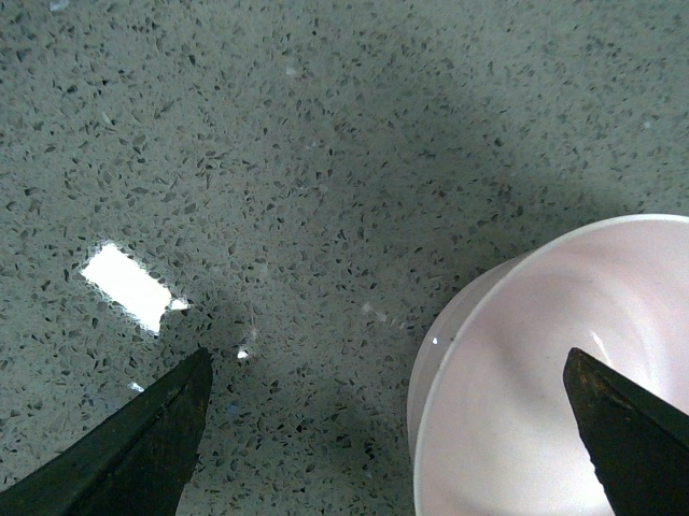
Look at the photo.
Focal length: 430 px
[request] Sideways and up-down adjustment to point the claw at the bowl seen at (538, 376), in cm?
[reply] Translate 5.7cm to the right and 3.6cm down.
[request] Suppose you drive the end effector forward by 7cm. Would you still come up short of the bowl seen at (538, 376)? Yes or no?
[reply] no
